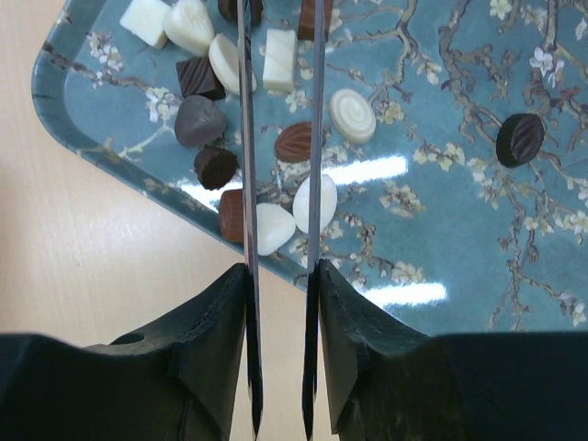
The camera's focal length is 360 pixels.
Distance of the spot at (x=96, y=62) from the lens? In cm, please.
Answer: The camera is 24.7 cm from the spot at (x=96, y=62).
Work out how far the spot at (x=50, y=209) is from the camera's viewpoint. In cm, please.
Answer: I'd say 25.7 cm.
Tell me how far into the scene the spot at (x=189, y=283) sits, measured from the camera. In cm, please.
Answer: About 25.9 cm.
